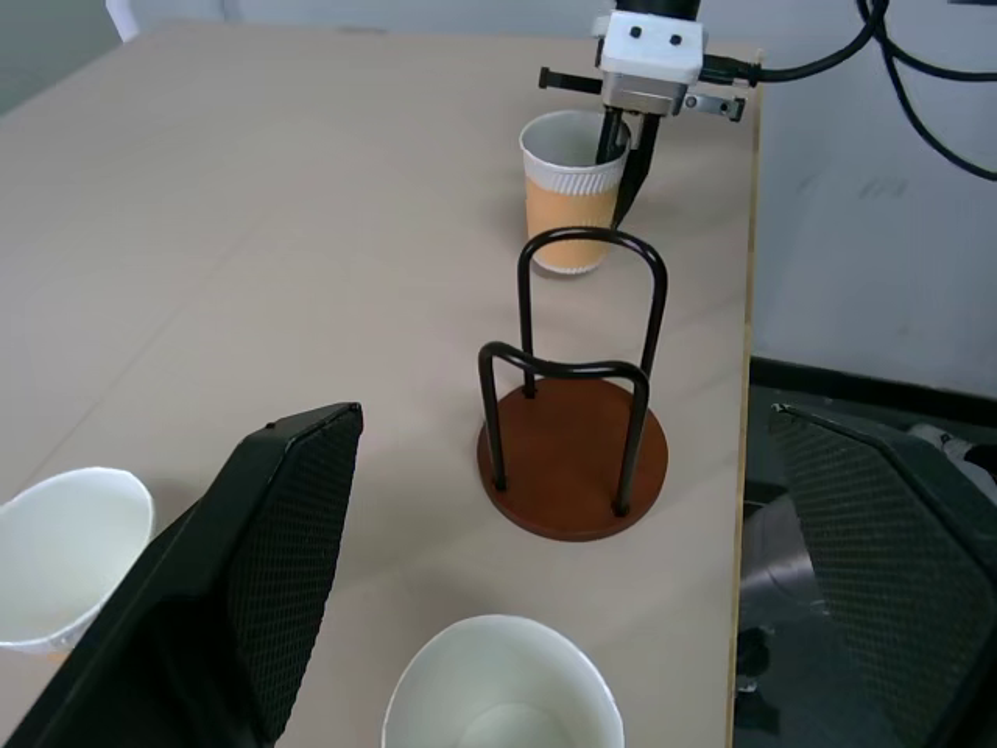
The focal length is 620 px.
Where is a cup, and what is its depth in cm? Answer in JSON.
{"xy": [500, 681], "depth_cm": 23.8}
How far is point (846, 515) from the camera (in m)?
0.08
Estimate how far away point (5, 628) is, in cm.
23.4
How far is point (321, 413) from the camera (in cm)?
9.3
